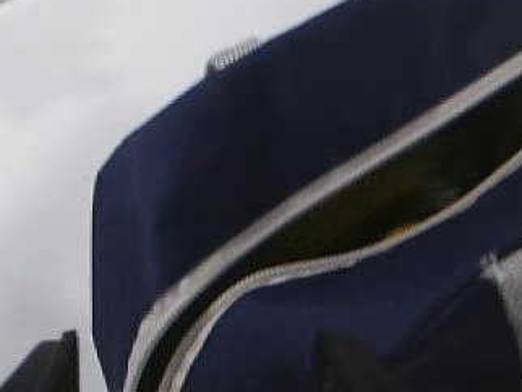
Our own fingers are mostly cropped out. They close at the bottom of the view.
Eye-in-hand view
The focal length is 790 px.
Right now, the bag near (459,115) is 174 mm from the gripper tips.
